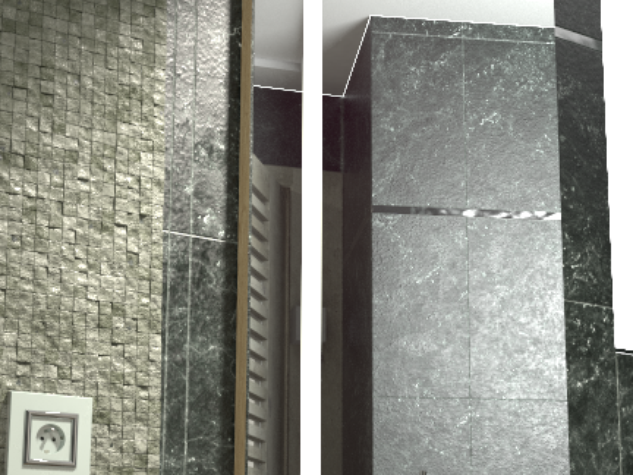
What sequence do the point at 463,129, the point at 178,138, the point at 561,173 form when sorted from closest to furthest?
the point at 178,138 → the point at 463,129 → the point at 561,173

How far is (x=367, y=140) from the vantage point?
7.27 feet

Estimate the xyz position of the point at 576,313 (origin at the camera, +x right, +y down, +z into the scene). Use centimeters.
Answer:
(51, 15, 247)

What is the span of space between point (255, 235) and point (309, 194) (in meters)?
0.13

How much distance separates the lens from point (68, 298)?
190cm

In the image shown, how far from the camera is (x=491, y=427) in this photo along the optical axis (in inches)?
87.7

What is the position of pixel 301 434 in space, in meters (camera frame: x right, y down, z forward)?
(-0.02, 0.31, 2.01)

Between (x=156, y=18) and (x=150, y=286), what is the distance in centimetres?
44

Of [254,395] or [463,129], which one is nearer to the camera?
[254,395]

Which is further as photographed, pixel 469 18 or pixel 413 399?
pixel 469 18

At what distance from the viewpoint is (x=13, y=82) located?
1.93 metres

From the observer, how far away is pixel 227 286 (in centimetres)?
205

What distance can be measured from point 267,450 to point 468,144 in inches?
28.2

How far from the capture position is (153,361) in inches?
76.7

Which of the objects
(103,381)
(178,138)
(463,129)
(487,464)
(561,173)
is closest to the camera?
(103,381)

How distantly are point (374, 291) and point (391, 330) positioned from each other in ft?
0.24

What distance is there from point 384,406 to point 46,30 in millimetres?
797

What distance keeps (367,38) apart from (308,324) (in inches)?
21.1

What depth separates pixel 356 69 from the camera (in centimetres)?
224

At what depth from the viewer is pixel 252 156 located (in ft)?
6.83

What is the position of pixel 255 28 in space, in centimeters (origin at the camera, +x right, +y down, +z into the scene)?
(-10, -34, 214)

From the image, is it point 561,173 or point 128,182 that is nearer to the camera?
point 128,182

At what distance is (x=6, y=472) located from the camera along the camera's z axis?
1.78m
